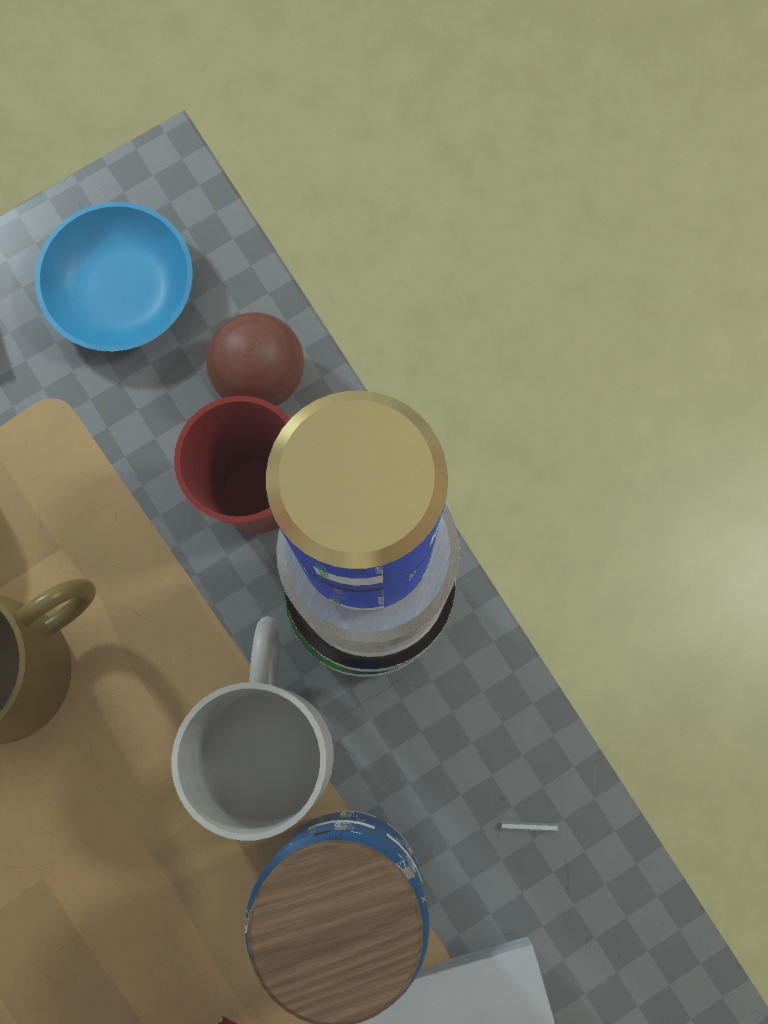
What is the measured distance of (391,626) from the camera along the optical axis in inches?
18.13

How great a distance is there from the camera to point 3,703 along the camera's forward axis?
2.179ft

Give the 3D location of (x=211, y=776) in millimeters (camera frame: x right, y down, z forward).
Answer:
(-97, 149, 657)

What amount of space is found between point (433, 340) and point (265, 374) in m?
0.899

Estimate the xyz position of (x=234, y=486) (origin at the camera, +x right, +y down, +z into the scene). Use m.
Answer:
(-0.088, -0.015, 0.686)

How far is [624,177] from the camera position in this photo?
1.567m

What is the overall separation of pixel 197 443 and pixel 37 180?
43.32 inches

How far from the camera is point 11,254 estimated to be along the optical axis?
0.717 metres

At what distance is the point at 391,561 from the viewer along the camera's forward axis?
33.4 centimetres

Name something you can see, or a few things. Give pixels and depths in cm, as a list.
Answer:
- mug (252, 752): 65.9 cm

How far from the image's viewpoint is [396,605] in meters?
0.462

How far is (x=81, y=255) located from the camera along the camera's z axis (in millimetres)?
710

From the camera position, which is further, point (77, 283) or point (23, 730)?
point (77, 283)

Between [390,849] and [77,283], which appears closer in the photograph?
[390,849]

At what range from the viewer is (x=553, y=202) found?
1561 millimetres

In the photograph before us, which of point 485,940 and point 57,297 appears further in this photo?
point 57,297

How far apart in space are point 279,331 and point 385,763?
0.827ft

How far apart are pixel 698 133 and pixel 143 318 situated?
111.6 cm
